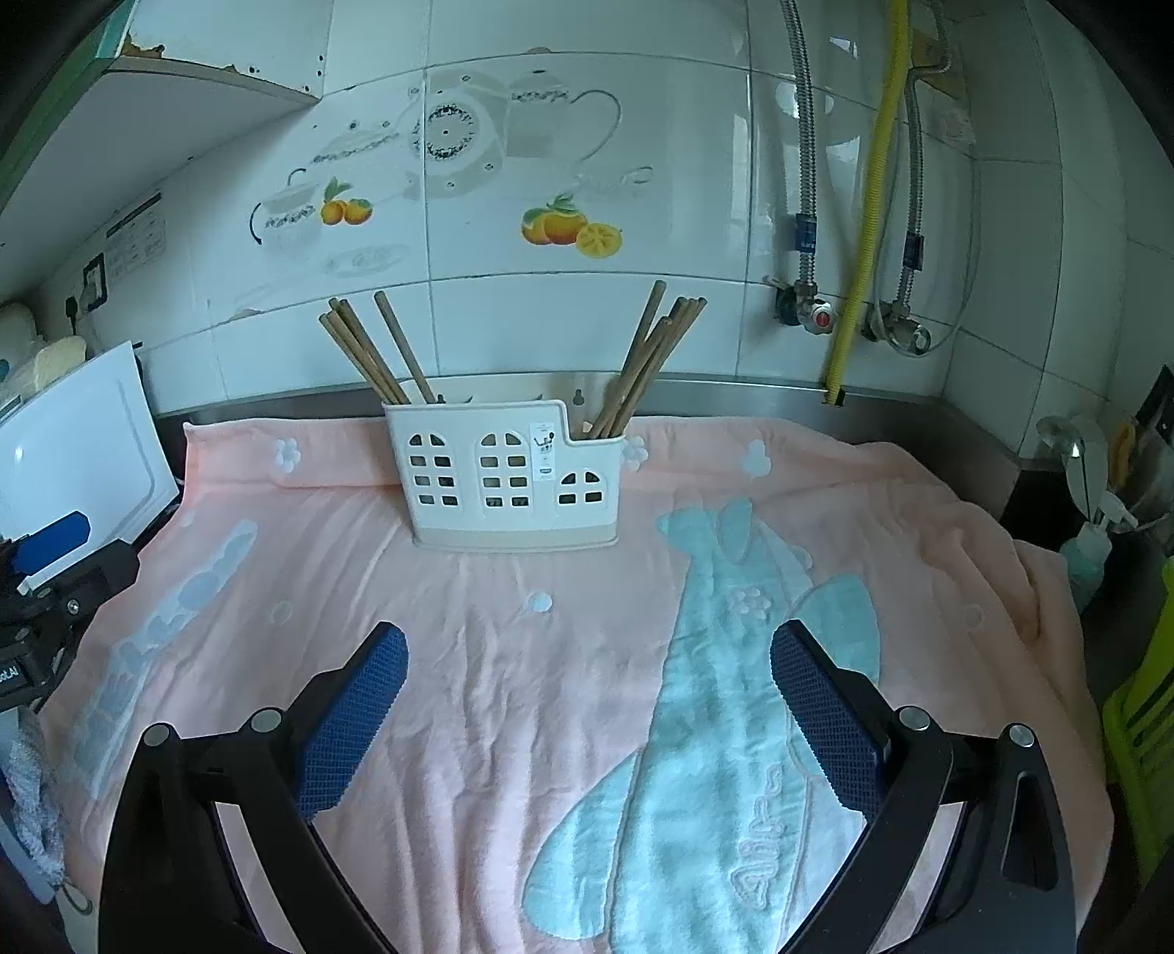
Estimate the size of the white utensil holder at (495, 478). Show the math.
Actual span ≈ 18.7 cm
Edge pixels: (401, 480), (619, 473)
Apparent span = √((619 − 401)² + (480 − 473)²) = 218 px
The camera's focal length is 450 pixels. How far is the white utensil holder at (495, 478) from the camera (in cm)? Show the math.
Depth = focal length × actual span / apparent span = 450 × 18.7 / 218 = 38.6 cm
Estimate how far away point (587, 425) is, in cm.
40.5
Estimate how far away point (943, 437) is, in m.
0.459
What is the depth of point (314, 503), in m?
0.457
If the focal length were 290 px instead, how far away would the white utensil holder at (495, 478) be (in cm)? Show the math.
Depth = focal length × actual span / apparent span = 290 × 18.7 / 218 = 24.9 cm
